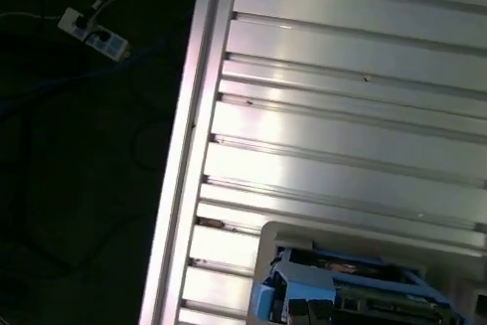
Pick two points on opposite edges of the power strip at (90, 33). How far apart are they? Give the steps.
Real size ≈ 24.8 cm
Opposite edges: (62, 16), (128, 55)
Size in the image = √((128 − 62)² + (55 − 16)²) = 77 px
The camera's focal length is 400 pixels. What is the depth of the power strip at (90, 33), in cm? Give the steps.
Distance = focal length × real size / size in the image = 400 × 24.8 / 77 = 128.8 cm
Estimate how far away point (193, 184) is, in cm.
37.6
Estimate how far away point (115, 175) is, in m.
1.24
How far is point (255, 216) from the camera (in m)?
0.37
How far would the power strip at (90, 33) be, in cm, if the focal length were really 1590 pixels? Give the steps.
Distance = focal length × real size / size in the image = 1590 × 24.8 / 77 = 512.1 cm
